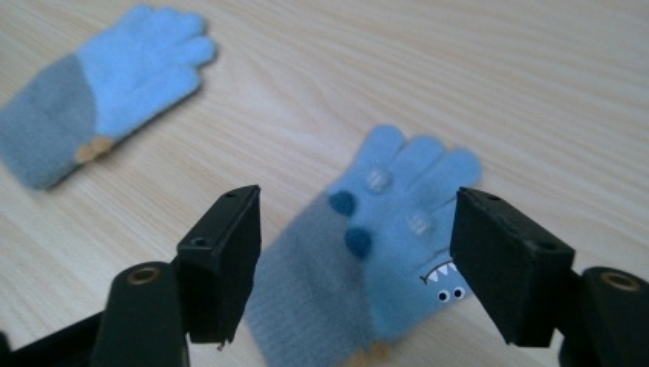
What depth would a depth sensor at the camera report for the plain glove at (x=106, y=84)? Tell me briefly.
192 mm.
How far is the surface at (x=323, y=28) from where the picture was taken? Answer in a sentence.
It's roughly 214 mm from the lens.
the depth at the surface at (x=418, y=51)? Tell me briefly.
About 204 mm from the camera.
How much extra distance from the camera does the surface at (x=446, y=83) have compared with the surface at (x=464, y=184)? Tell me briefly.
30 mm farther.
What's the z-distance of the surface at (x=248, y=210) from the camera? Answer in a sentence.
I'd estimate 89 mm.
